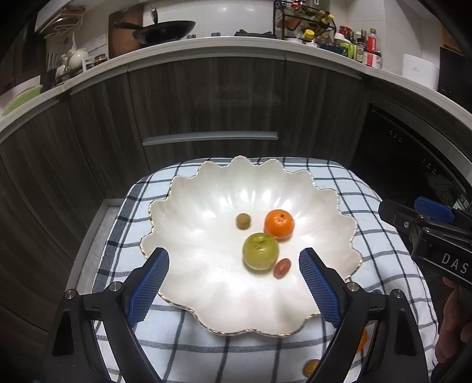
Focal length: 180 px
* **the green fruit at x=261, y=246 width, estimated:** 44 mm
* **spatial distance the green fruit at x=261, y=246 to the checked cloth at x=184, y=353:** 163 mm
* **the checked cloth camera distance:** 148 mm
